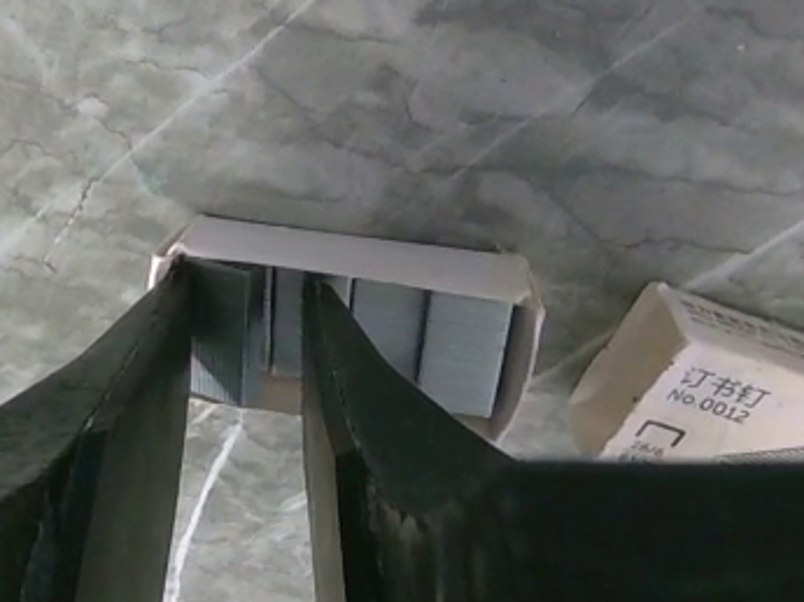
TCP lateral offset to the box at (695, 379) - 6.8 centimeters to the right
